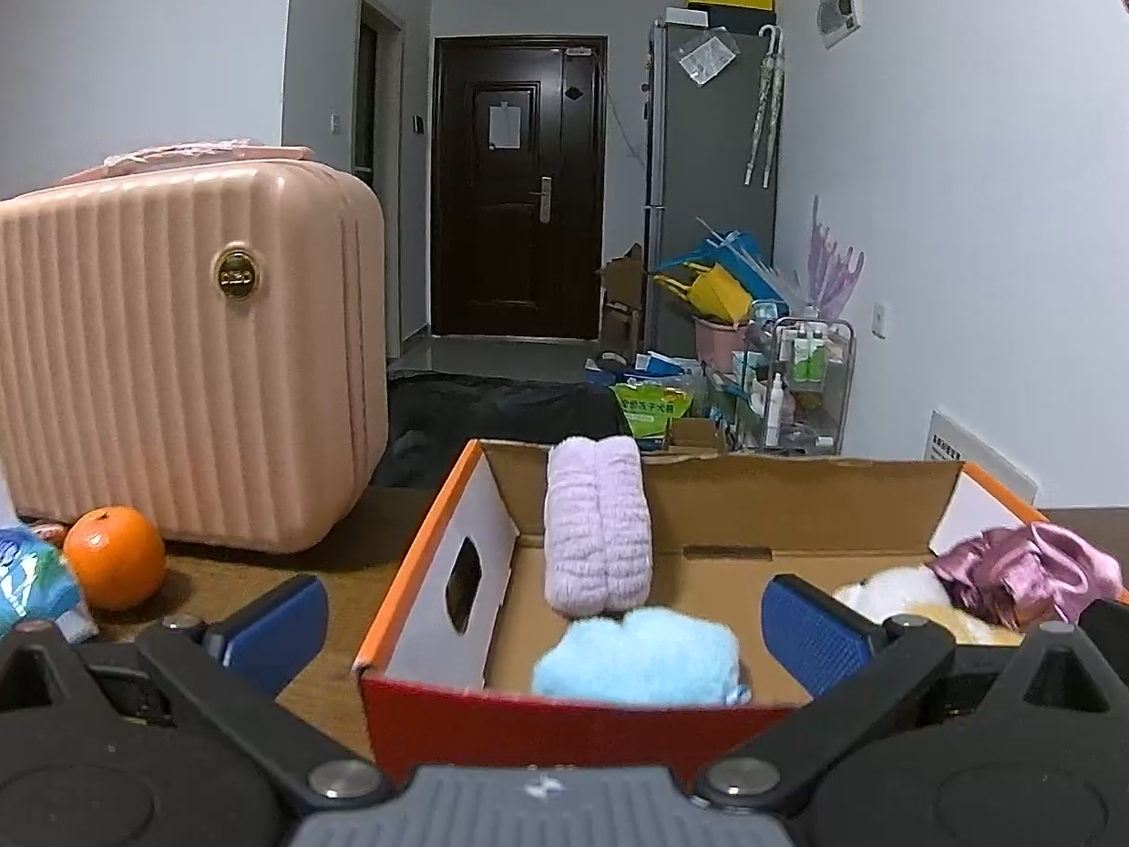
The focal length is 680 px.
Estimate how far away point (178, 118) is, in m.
2.303
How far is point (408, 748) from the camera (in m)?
0.204
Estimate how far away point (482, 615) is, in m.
0.322
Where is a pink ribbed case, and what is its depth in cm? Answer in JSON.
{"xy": [122, 377], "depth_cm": 34.7}
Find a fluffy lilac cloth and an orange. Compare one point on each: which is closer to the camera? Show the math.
Fluffy lilac cloth: at (598, 521), depth ≈ 34.6 cm
Orange: at (112, 546), depth ≈ 30.8 cm
Compare the depths: 30.8 < 34.6
Closer to the camera: orange
